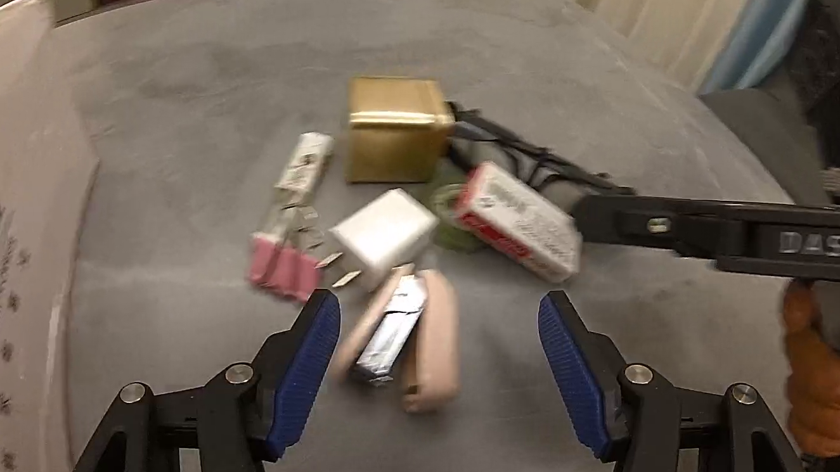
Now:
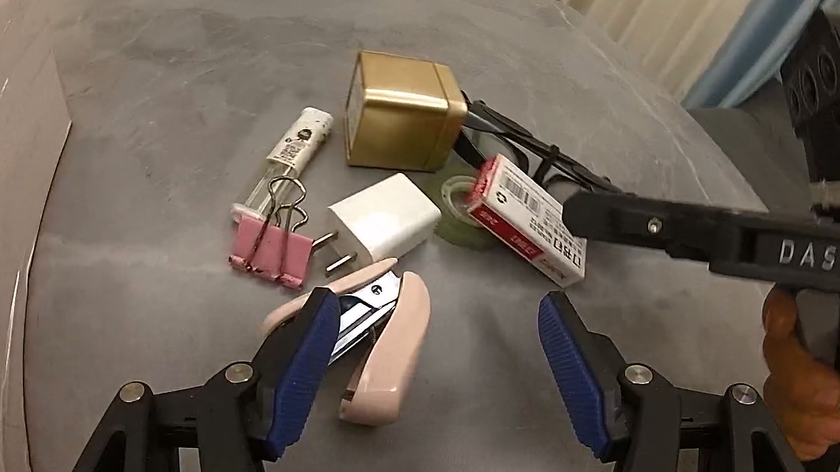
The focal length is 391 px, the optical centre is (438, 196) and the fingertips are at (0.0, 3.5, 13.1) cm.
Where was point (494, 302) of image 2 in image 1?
[487, 302]
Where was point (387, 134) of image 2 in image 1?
[381, 152]
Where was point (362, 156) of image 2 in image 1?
[362, 173]
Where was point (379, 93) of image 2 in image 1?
[368, 115]
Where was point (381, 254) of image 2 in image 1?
[384, 266]
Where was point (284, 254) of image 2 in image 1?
[297, 272]
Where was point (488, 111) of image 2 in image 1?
[482, 120]
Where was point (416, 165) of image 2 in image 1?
[412, 177]
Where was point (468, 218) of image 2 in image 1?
[458, 224]
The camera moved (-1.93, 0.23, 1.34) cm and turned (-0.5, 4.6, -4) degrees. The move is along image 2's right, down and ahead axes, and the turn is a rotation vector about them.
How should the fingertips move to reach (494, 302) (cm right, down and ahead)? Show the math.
In image 1: (487, 302)
Lens distortion: small
Without the rotation = (487, 302) rotated by (0.5, -4.6, 4) degrees = (448, 300)
Parallax in x = 448 - 494 = -46 px
Pixels from centre = 448 - 438 = 10 px
Depth = (focal length · move right - pixels from centre · move ahead) / parallax = (391 · (-1.93) - 10 · 1.34) / (-46) = (-754.63 - 13.4) / (-46) = -768.03 / (-46) = 16.7 cm
Right of the camera ≈ 2.5 cm
Down from the camera ≈ 4.7 cm
Offset = (right, down, depth) - fingertips = (2.5, 4.7, 16.7) - (0.0, 3.5, 13.1) = (2.5, 1.2, 3.6) cm
Between the fingers? no
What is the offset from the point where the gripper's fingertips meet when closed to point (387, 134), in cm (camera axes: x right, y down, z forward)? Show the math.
In image 1: (381, 152)
Lens distortion: small
Without the rotation = (381, 152) rotated by (0.5, -4.6, 4) degrees = (352, 143)
Parallax in x = 352 - 387 = -35 px
Pixels from centre = 352 - 438 = -86 px
Depth = (focal length · move right - pixels from centre · move ahead) / parallax = (391 · (-1.93) - (-86) · 1.34) / (-35) = (-754.63 - (-115.24)) / (-35) = -639.39 / (-35) = 18.3 cm
Right of the camera = (x - centre x) · depth / focal length = (387 - 438) · 18.3 / 391 = -2.4 cm
Down from the camera = (y - centre y) · depth / focal length = (134 - 196) · 18.3 / 391 = -2.9 cm
Offset = (right, down, depth) - fingertips = (-2.4, -2.9, 18.3) - (0.0, 3.5, 13.1) = (-2.4, -6.4, 5.2) cm
Between the fingers? no
